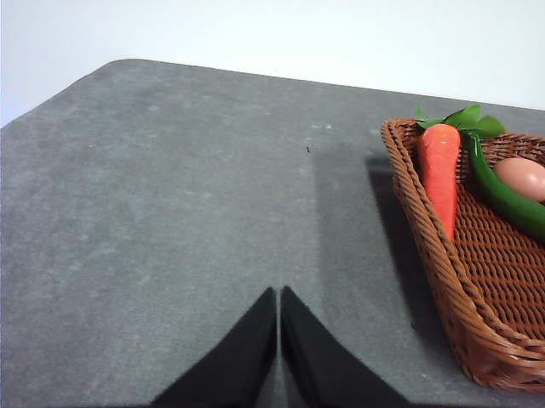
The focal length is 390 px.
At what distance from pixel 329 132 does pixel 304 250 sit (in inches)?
10.02

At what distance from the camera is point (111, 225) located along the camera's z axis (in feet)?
1.052

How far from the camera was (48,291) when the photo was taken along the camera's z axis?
0.259 metres

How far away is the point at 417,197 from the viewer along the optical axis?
0.289m

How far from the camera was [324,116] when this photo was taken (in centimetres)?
57.8

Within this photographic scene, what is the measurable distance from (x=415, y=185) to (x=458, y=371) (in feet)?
0.439

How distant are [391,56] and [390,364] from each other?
58.0cm

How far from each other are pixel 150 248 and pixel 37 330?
9.2 cm

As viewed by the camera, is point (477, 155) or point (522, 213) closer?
point (522, 213)

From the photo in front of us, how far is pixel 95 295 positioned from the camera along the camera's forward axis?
0.857 feet

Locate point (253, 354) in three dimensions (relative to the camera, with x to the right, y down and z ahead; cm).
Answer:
(-0.5, 3.2, 8.1)

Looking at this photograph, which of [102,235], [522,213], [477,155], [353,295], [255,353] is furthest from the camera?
[477,155]

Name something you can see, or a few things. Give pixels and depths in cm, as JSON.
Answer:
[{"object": "green vegetable", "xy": [511, 199], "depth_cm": 35.9}, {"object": "basket", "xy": [442, 263], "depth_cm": 23.3}]

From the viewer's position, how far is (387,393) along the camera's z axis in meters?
0.069

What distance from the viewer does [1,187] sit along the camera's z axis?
13.61 inches

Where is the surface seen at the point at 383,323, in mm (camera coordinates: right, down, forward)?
(73, 83, 270)

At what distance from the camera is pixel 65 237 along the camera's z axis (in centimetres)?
30.3

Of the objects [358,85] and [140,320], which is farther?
[358,85]
